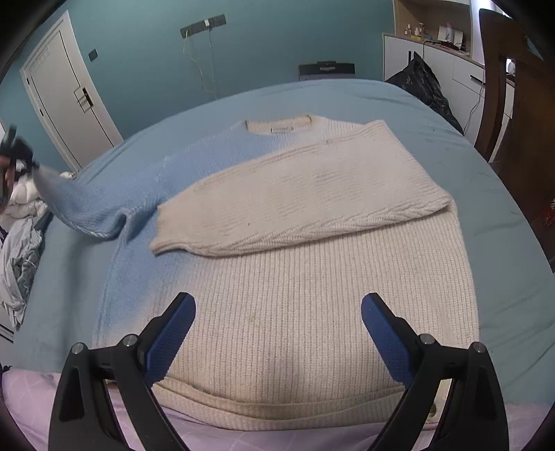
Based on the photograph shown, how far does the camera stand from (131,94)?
1.043 metres

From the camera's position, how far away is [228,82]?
114.2 cm

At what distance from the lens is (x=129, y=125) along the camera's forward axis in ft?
4.070

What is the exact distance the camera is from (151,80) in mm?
1003

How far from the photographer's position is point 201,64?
100.0cm

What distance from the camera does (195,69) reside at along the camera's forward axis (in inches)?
40.27

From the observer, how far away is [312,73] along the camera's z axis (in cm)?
112.5

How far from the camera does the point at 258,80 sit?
45.37 inches
